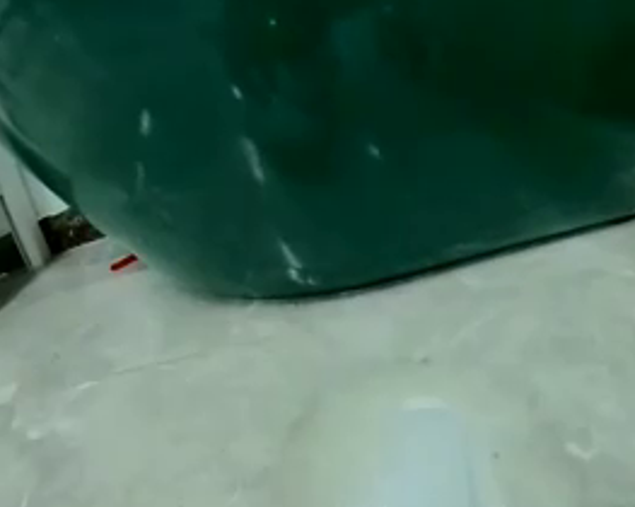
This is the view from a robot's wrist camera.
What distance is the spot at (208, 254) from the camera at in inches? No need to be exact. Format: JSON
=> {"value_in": 13}
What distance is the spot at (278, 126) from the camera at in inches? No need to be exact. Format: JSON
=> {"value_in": 10}
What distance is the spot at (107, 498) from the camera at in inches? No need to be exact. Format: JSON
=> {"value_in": 8}
